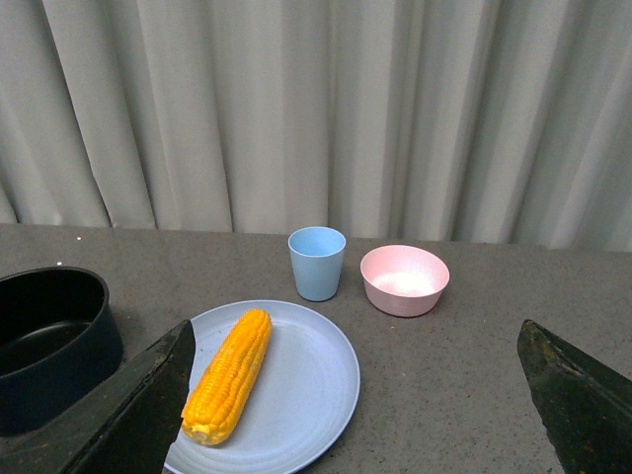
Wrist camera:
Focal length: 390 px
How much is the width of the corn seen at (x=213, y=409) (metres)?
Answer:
Something like 0.046 m.
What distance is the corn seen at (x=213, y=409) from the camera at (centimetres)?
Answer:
Approximately 34.2 cm.
